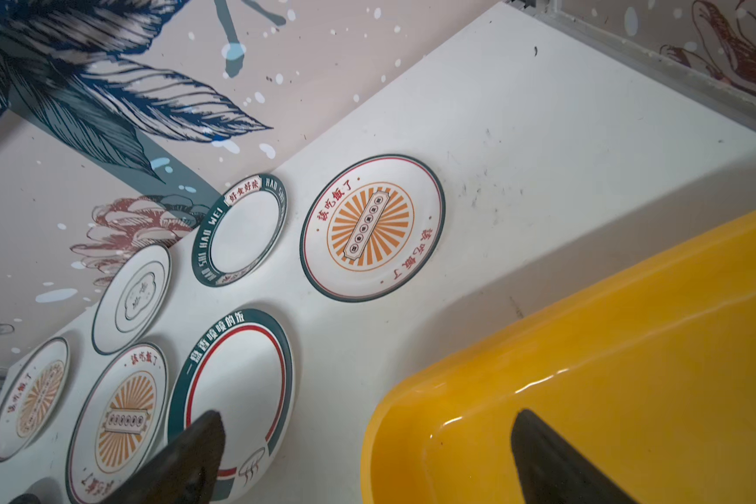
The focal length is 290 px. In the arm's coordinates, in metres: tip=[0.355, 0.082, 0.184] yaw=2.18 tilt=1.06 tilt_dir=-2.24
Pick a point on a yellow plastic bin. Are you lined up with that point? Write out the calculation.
Yellow plastic bin: pixel (630, 361)
Going straight down, the gripper lands at: (463, 430)
Gap right in the picture ≈ 0.115 m
Gap up in the picture ≈ 0.036 m
Picture right, in the arm's axes = (cos(yaw), sin(yaw)) = (cos(2.18), sin(2.18)) = (-0.572, 0.820)
Picture up, in the arm's axes = (-sin(yaw), cos(yaw)) = (-0.820, -0.572)
Move = gap right × picture right + gap up × picture up = 0.115 × (-0.572, 0.820) + 0.036 × (-0.820, -0.572) = (-0.095, 0.074) m
New position = tip + move = (0.355, 0.082) + (-0.095, 0.074) = (0.260, 0.156) m
Length of the move = √((-0.095)² + 0.074²) = 0.120 m
Lined up (within 0.02 m)? 0.120 ≥ 0.02, so no
